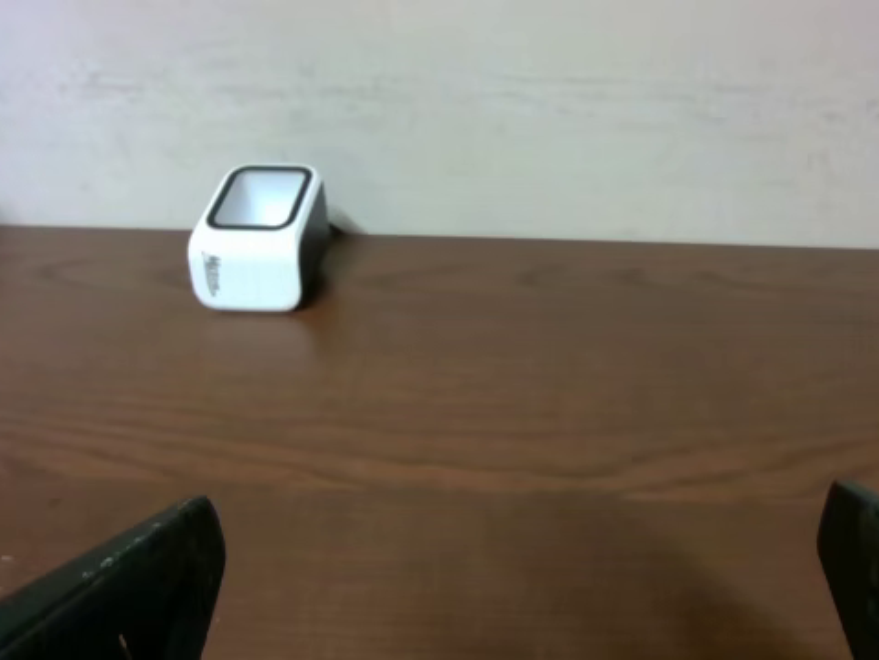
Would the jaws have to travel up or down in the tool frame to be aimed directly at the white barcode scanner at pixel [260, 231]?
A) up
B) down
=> B
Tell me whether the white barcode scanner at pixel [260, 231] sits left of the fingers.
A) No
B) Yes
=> B
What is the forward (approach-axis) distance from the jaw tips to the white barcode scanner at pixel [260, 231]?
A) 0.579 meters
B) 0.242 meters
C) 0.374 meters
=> C
